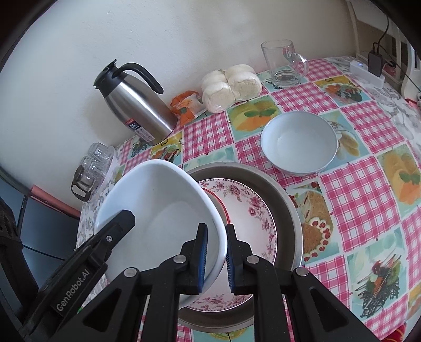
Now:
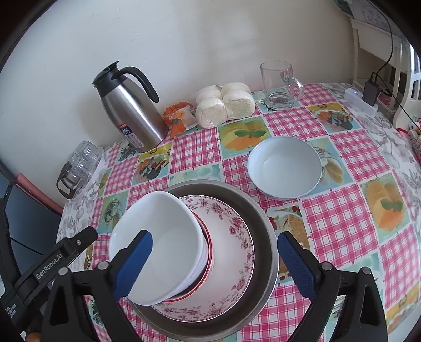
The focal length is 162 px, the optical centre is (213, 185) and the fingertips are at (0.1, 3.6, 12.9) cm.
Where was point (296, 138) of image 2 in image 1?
[307, 113]
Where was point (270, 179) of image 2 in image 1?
[286, 155]
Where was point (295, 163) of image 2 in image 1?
[309, 138]
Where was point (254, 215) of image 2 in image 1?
[273, 194]
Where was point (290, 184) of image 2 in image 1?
[306, 159]
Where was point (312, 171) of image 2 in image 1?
[327, 144]
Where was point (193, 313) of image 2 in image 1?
[216, 302]
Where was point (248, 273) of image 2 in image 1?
[271, 255]
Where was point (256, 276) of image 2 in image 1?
[279, 258]
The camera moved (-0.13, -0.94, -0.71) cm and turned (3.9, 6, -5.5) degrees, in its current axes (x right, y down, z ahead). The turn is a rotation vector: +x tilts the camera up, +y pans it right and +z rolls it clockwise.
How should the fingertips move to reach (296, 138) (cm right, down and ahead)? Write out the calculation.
Same point in image 1: (307, 113)
Lens distortion: too large to triangulate
Depth by eye ≈ 23.6 cm
Right of the camera ≈ 13.7 cm
Down from the camera ≈ -7.8 cm
Offset = (right, down, depth) − fingertips = (13.7, -7.8, 23.6) − (0.1, 3.6, 12.9) = (13.6, -11.4, 10.7) cm
Is that point where the fingertips would close? no
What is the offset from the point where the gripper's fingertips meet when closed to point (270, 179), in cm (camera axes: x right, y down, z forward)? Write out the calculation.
Same point in image 1: (286, 155)
Lens distortion: small
Without the rotation = (286, 155) rotated by (-3.9, -6, 5.5) degrees = (268, 173)
Shift in y = 173 − 179 = -6 px, too small to triangulate
Depth by eye ≈ 24.7 cm
Right of the camera ≈ 9.2 cm
Down from the camera ≈ -1.0 cm
Offset = (right, down, depth) − fingertips = (9.2, -1.0, 24.7) − (0.1, 3.6, 12.9) = (9.1, -4.6, 11.8) cm
Is that point where the fingertips would close? no
